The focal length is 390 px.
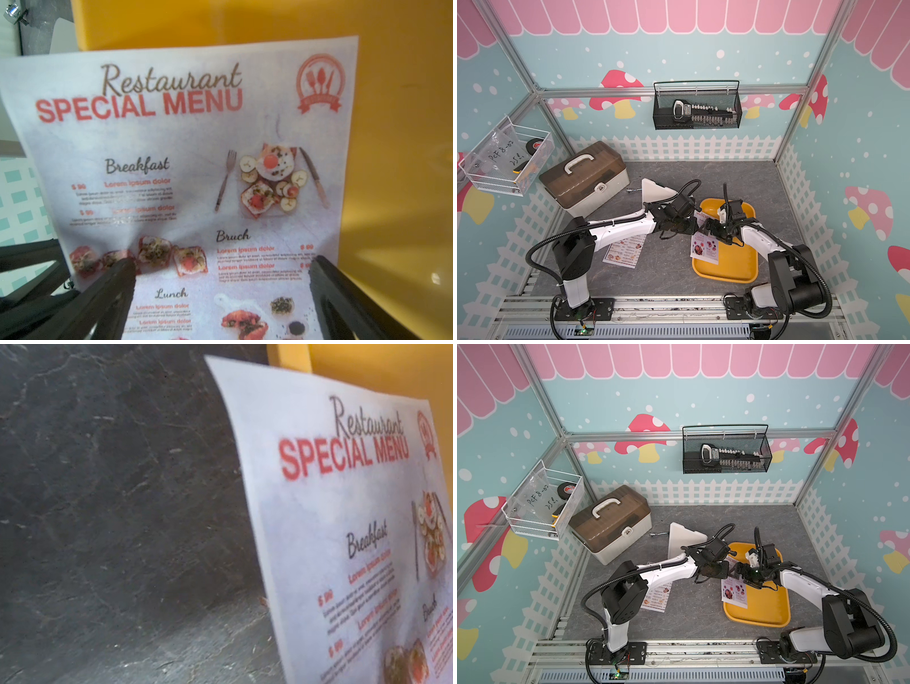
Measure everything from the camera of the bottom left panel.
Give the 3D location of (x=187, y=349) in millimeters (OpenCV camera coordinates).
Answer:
(-12, -60, 172)

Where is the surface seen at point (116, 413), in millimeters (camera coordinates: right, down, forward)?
(-37, -34, 168)

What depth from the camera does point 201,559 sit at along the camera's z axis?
0.549 feet

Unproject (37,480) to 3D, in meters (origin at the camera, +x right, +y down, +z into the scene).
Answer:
(-0.061, -0.009, 0.164)

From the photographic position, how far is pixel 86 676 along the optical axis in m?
0.161

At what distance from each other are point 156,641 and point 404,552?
102 millimetres

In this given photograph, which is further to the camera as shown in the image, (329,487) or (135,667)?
(135,667)

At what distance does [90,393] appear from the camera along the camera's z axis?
168 millimetres

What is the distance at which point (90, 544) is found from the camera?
16.4cm

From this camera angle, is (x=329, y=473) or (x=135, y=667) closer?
(x=329, y=473)

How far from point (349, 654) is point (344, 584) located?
0.017m

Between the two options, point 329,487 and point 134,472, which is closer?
point 329,487

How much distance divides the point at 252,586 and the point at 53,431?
0.288 ft

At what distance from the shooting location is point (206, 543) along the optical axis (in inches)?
6.60

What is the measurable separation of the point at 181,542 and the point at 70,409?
0.187 ft

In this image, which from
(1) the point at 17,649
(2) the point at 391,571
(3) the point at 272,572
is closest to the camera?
(3) the point at 272,572

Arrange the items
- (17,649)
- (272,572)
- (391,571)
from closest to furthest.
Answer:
(272,572) < (391,571) < (17,649)

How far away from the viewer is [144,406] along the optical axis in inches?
6.66

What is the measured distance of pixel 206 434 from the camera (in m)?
0.171

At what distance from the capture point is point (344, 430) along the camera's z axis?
10.5 centimetres

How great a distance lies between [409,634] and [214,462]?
0.331 feet

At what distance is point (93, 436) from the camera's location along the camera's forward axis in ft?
0.547

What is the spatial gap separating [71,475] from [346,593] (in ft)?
0.372
